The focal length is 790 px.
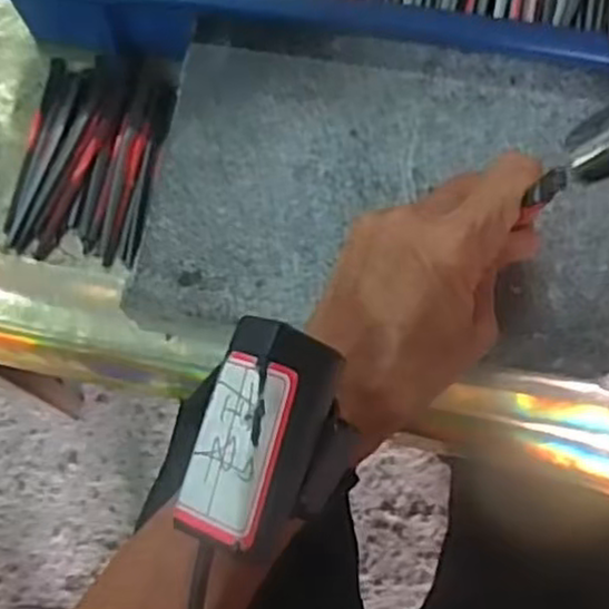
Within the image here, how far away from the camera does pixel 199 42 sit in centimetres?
38.5

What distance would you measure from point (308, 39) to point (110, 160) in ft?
0.39

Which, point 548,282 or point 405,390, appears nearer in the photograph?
point 405,390

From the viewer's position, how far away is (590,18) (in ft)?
1.40

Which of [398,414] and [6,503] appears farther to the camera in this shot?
[6,503]

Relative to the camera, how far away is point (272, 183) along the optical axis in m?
0.37

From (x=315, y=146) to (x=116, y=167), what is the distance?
0.366 feet

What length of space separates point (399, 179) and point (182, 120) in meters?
0.10

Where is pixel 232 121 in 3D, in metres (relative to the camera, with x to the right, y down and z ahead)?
(-0.035, -0.085, 0.376)

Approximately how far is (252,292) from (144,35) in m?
0.17

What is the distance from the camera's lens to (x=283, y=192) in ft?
1.21

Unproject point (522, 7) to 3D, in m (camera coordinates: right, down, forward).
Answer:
(0.109, -0.150, 0.424)

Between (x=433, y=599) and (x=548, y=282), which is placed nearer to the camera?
(x=548, y=282)

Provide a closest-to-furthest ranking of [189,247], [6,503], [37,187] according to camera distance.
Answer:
[189,247]
[37,187]
[6,503]

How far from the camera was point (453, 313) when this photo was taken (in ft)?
0.89

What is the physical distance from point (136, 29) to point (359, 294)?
0.23m

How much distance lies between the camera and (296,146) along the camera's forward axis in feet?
1.23

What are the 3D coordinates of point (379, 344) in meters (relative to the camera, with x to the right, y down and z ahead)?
(0.025, 0.014, 0.274)

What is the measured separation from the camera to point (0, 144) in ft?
1.38

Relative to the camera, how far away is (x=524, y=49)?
398 millimetres

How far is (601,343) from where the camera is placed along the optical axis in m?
0.36

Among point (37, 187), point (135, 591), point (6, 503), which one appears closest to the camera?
point (135, 591)

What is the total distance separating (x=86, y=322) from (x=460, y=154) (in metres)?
0.21
